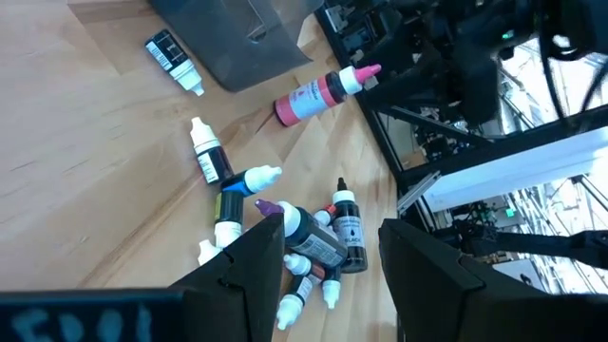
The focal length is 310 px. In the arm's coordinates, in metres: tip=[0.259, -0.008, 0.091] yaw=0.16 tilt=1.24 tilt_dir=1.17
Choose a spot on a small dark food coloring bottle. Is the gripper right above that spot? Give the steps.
Small dark food coloring bottle: pixel (214, 162)
Where the gripper would land: (177, 266)
Offset right in the picture ≈ 0.001 m
Offset up in the picture ≈ 0.059 m
Picture right, in the arm's axes = (cos(yaw), sin(yaw)) = (cos(0.16), sin(0.16)) = (0.987, 0.159)
Picture up, in the arm's axes = (-sin(yaw), cos(yaw)) = (-0.159, 0.987)
Move = offset right × picture right + offset up × picture up = 0.001 × (0.987, 0.159) + 0.059 × (-0.159, 0.987) = (-0.008, 0.058) m
Goal = tip + move = (0.259, -0.008) + (-0.008, 0.058) = (0.251, 0.050) m
Length of the move = √((-0.008)² + 0.058²) = 0.059 m
Lined up (within 0.02 m)? 0.059 ≥ 0.02, so no
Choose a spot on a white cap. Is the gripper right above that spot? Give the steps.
White cap: pixel (332, 285)
Where the gripper would land: (177, 266)
Offset right in the picture ≈ 0.134 m
Offset up in the picture ≈ 0.017 m (measured parallel to the ground, though from here the point appears below the landing spot)
Picture right, in the arm's axes = (cos(yaw), sin(yaw)) = (cos(0.16), sin(0.16)) = (0.987, 0.159)
Picture up, in the arm's axes = (-sin(yaw), cos(yaw)) = (-0.159, 0.987)
Move = offset right × picture right + offset up × picture up = 0.134 × (0.987, 0.159) + 0.017 × (-0.159, 0.987) = (0.130, 0.038) m
Goal = tip + move = (0.259, -0.008) + (0.130, 0.038) = (0.389, 0.030) m
Length of the move = √(0.130² + 0.038²) = 0.135 m
Lined up (within 0.02 m)? 0.135 ≥ 0.02, so no
